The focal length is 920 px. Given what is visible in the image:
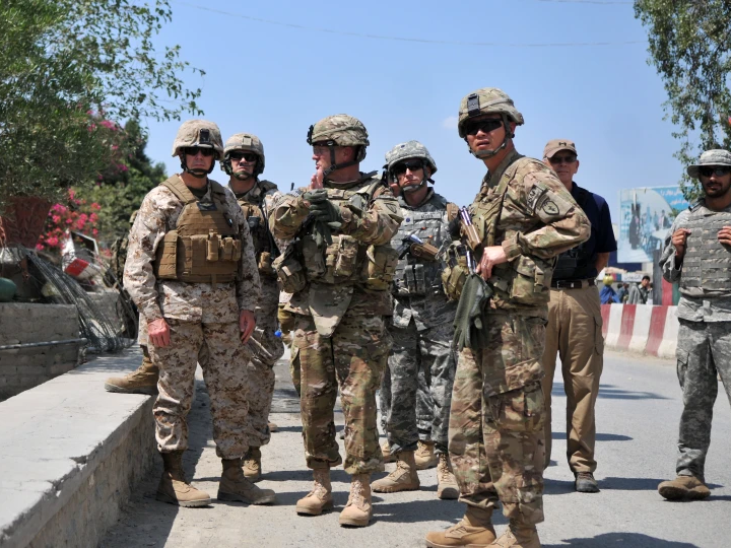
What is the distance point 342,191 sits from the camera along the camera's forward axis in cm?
560

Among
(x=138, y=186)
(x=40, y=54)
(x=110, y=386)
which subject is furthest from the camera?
(x=138, y=186)

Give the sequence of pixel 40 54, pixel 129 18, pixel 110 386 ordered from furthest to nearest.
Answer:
1. pixel 129 18
2. pixel 40 54
3. pixel 110 386

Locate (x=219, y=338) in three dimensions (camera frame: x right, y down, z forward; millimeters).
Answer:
(-924, 409, 5828)

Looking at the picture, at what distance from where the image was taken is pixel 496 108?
4.70 meters

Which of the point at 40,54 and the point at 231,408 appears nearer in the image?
the point at 231,408

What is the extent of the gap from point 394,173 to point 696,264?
7.55 ft

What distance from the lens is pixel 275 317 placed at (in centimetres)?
696

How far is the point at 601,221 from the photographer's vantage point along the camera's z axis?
21.7 feet

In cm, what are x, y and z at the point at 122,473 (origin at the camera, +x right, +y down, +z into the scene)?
(-148, 121, 557)

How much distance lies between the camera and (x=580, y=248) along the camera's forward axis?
645 centimetres

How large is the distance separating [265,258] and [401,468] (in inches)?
71.9

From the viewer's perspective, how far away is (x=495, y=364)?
4582mm

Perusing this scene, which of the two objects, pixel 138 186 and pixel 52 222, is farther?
pixel 138 186

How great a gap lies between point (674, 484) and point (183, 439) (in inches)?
124

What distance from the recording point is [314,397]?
5520 millimetres

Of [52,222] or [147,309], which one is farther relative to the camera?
[52,222]

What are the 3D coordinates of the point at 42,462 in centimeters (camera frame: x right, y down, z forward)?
(-146, 85, 415)

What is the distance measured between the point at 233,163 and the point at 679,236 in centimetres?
331

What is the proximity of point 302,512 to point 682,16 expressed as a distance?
14114mm

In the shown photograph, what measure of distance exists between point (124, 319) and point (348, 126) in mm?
7799

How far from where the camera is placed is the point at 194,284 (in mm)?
5750

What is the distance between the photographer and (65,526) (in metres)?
4.05
